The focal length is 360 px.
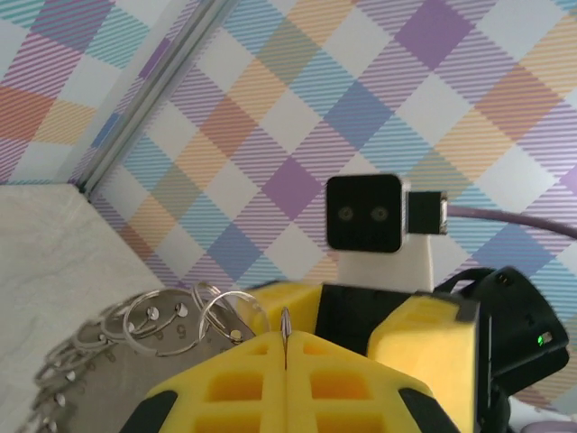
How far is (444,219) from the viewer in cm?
18.0

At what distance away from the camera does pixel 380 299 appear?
0.567ft

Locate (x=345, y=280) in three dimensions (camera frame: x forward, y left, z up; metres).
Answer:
(0.194, -0.034, -0.035)

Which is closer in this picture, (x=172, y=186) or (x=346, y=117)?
(x=346, y=117)

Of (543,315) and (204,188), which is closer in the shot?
(543,315)

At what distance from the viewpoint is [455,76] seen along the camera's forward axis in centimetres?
57.6

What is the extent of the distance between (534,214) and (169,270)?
689 millimetres

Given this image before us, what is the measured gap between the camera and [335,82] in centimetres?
62.8

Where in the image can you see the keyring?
(153,320)

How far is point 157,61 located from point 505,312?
2.276 feet

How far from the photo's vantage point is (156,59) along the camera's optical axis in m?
0.671

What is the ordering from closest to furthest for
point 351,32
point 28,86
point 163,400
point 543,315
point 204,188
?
point 163,400 < point 543,315 < point 28,86 < point 351,32 < point 204,188

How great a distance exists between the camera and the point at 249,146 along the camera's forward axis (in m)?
0.684

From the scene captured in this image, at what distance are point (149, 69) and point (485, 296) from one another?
68.2 centimetres

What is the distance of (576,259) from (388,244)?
0.566 m

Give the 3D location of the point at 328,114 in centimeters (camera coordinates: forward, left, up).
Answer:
(63.7, -8.1, 18.6)

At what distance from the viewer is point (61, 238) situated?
22.96 inches

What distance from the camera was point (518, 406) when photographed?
0.902ft
